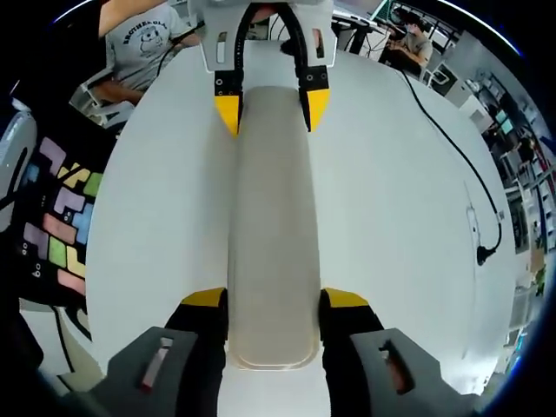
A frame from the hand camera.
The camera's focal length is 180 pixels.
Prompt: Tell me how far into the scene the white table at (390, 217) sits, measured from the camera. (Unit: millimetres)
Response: 168

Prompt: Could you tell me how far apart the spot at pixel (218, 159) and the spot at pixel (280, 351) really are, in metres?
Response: 0.170

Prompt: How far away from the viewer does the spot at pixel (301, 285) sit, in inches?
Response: 3.7

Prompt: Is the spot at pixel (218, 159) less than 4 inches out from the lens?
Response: No.

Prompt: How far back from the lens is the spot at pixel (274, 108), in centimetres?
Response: 13.9

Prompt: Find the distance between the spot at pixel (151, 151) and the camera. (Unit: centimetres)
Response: 17.2

